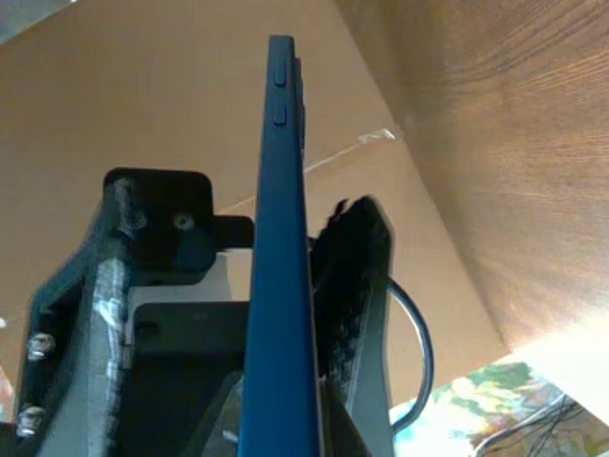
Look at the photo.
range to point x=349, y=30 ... 81.8 centimetres
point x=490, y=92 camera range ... 45.1 centimetres
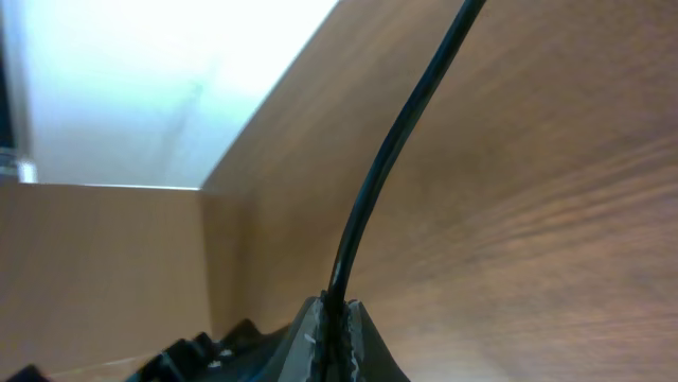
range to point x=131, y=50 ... 52.4 centimetres
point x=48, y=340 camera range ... 66.7 centimetres
